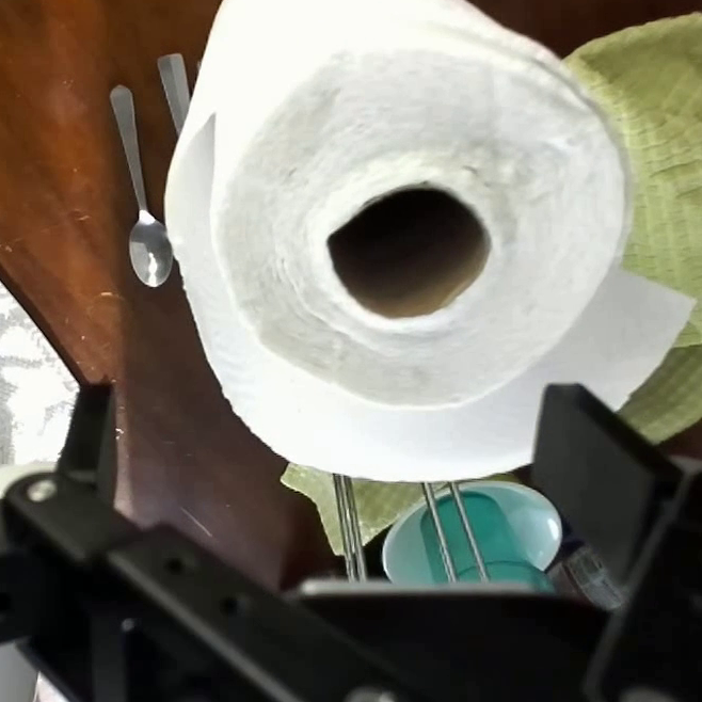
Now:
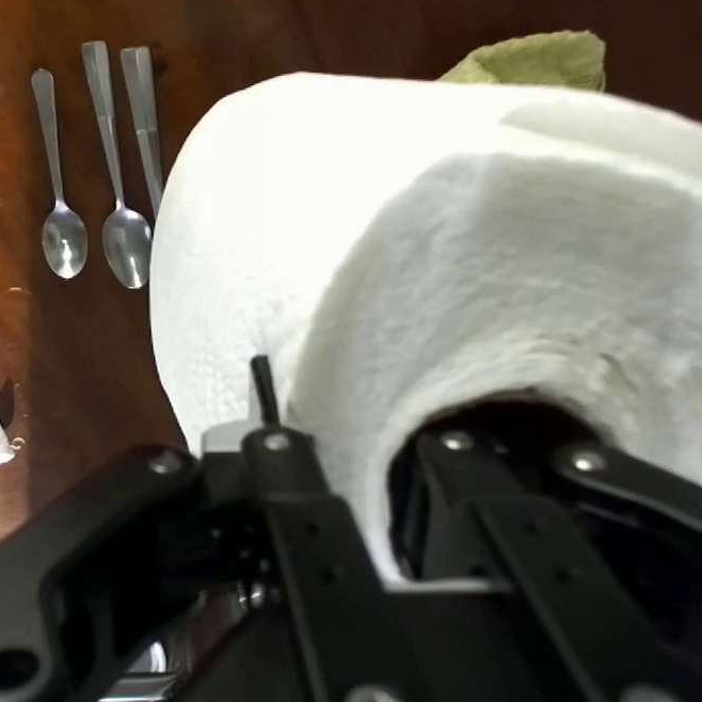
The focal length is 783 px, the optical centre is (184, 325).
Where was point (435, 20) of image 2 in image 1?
[543, 4]
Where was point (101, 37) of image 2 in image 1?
[178, 50]
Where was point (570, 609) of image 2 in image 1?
on the gripper
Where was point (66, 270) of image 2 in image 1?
[153, 280]
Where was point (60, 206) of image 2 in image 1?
[144, 216]
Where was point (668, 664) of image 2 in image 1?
on the gripper
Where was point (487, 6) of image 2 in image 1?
out of view
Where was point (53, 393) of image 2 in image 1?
[148, 388]
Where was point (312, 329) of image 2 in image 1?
moved
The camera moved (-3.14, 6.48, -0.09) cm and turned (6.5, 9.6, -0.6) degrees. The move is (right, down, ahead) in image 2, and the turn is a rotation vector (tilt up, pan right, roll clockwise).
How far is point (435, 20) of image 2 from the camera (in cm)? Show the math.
Match in image 1: (543, 4)
Lens distortion: small
Corrected for the turn = (543, 4) rotated by (-6.5, -9.6, 0.6) degrees = (387, 122)
Shift in y = 122 − 20 = 102 px
Pixels from centre = 122 − 325 = -203 px
Depth = (focal length × move down − pixels from centre × move ahead) / shift = (783 × 6.48 − (-203) × (-0.09)) / 102 = (5073.84 − 18.27) / 102 = 5055.57 / 102 = 49.6 cm
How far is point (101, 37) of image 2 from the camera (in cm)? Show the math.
Match in image 1: (178, 50)
Lens distortion: small
Corrected for the turn = (178, 50) rotated by (-6.5, -9.6, 0.6) degrees = (50, 143)
Shift in y = 143 − 37 = 106 px
Pixels from centre = 143 − 325 = -182 px
Depth = (focal length × move down − pixels from centre × move ahead) / shift = (783 × 6.48 − (-182) × (-0.09)) / 106 = (5073.84 − 16.38) / 106 = 5057.46 / 106 = 47.7 cm
